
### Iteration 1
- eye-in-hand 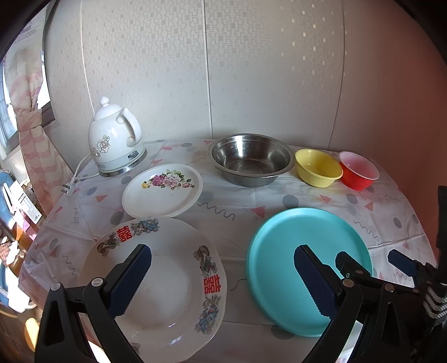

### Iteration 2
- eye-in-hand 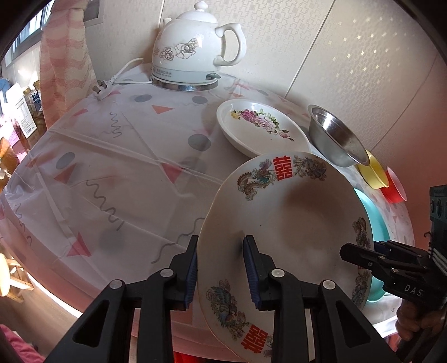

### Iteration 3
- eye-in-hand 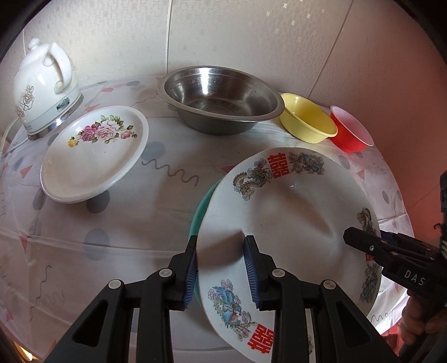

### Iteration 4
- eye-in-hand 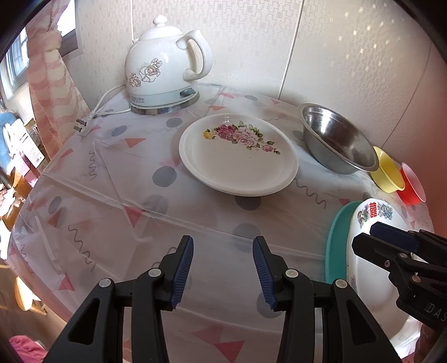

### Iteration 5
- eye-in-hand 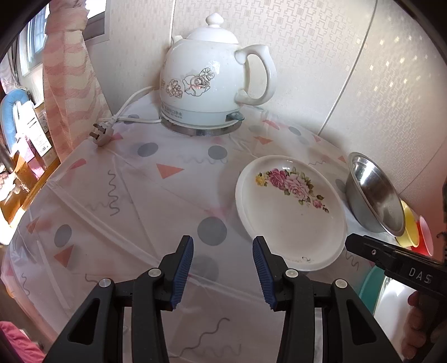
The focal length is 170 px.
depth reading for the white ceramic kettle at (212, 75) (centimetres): 18.3
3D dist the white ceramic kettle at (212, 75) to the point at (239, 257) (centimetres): 22.1
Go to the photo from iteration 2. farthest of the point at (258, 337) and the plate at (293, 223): plate at (293, 223)
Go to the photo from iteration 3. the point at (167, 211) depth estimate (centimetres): 15.5
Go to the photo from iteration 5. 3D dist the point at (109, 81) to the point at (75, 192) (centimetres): 44.1
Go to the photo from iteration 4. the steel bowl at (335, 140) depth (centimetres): 28.8
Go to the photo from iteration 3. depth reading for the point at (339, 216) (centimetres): 15.9
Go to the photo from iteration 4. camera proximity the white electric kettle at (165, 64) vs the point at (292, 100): white electric kettle at (165, 64)
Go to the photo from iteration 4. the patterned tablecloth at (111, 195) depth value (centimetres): 18.0
